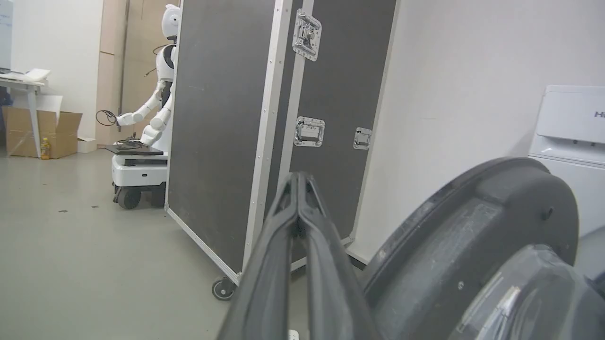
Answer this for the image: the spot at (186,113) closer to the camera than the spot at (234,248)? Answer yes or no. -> No.
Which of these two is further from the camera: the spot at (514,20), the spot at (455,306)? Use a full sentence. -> In this photo, of the spot at (514,20) and the spot at (455,306), the more distant one is the spot at (514,20).
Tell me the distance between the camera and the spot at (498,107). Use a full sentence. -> Along the camera's viewing axis, the spot at (498,107) is 87.3 cm out.
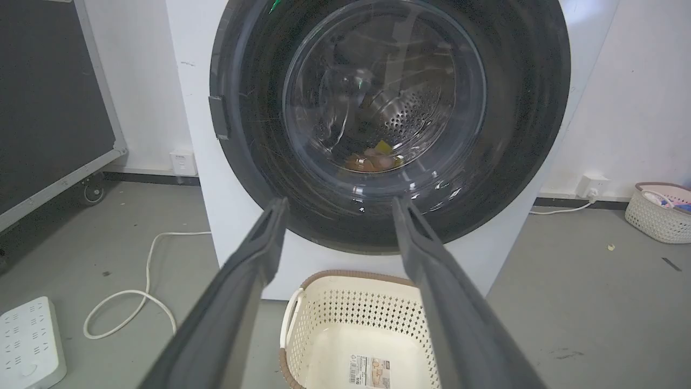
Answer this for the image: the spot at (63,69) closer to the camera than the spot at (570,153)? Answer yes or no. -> Yes.
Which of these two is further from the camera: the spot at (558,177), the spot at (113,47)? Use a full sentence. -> In this photo, of the spot at (558,177) and the spot at (113,47), the more distant one is the spot at (558,177).
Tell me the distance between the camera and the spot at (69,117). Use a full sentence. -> Along the camera's viewing axis, the spot at (69,117) is 80.9 cm out.
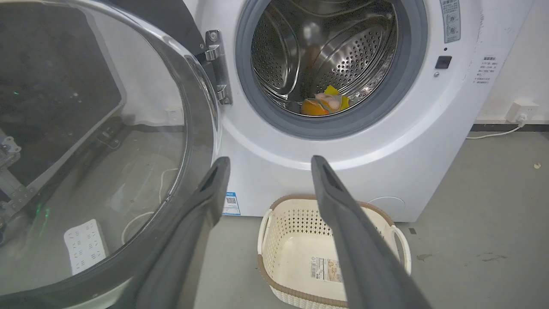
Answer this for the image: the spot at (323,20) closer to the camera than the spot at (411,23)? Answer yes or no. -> No.
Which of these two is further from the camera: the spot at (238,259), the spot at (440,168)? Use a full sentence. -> In this photo, of the spot at (238,259) and the spot at (440,168), the more distant one is the spot at (238,259).
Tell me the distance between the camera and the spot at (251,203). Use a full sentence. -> Along the camera's viewing axis, the spot at (251,203) is 62.8 cm out.
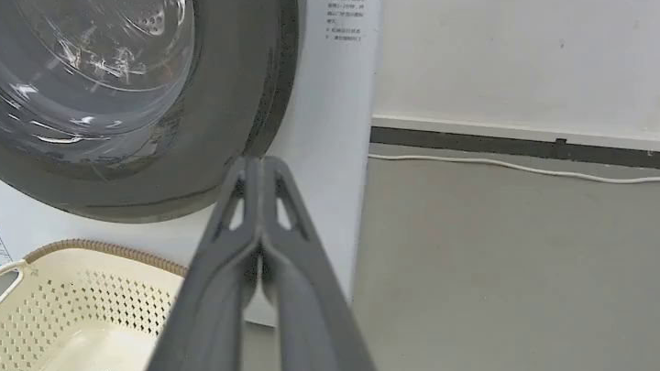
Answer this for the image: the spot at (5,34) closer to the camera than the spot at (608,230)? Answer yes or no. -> Yes.
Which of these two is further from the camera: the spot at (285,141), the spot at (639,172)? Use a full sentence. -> In this photo, of the spot at (285,141) and the spot at (639,172), the more distant one is the spot at (639,172).
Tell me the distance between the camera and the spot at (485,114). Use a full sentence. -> Along the camera's viewing axis, the spot at (485,114) is 99.9 cm out.
